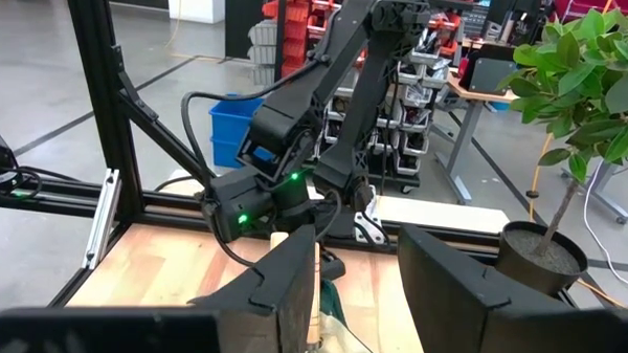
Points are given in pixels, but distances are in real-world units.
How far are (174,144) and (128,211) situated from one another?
0.541 feet

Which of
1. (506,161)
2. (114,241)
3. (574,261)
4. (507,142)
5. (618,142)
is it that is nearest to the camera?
(618,142)

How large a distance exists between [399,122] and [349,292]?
5.855 feet

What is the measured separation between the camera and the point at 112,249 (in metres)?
0.541

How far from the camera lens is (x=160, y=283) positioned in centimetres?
49.6

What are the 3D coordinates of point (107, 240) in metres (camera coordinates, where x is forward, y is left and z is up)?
(0.536, 0.325, -0.101)

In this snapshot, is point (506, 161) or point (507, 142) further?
point (507, 142)

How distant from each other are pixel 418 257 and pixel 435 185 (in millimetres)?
2551

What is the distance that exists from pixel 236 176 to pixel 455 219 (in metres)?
0.502

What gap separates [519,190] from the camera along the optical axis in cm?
259.3

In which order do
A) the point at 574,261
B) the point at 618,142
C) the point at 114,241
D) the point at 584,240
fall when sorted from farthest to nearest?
the point at 584,240 > the point at 114,241 > the point at 574,261 > the point at 618,142

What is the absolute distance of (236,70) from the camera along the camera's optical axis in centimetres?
427.7

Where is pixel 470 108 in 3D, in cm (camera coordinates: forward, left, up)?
(238.3, -111.4, 48.4)

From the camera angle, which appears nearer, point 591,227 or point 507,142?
point 591,227

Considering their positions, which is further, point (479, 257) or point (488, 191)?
point (488, 191)

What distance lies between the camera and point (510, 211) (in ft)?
7.594

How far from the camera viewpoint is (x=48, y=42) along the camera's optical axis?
452.9cm

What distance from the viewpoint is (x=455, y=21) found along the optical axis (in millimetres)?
1926

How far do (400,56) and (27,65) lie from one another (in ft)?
15.182

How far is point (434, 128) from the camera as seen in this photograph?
316.3 centimetres

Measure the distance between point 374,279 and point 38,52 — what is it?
203.67 inches

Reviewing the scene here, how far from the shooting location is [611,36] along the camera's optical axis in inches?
12.29

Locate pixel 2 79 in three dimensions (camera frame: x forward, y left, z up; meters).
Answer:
(3.298, 2.971, 0.929)
